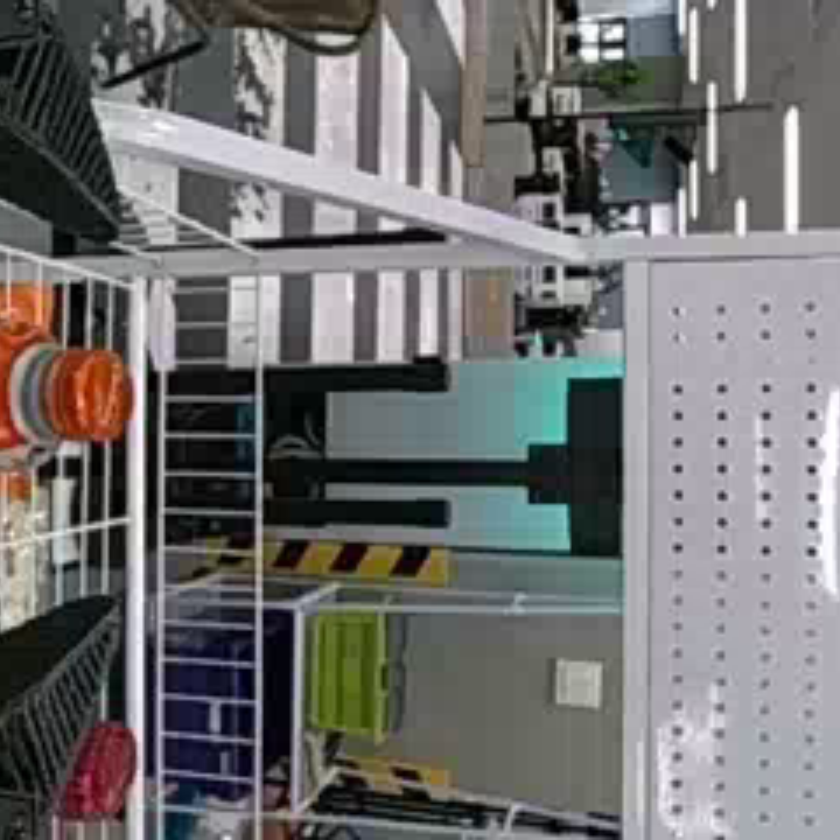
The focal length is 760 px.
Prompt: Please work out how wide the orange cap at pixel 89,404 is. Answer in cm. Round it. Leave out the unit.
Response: 3

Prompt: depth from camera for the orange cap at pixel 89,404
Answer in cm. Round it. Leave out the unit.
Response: 30

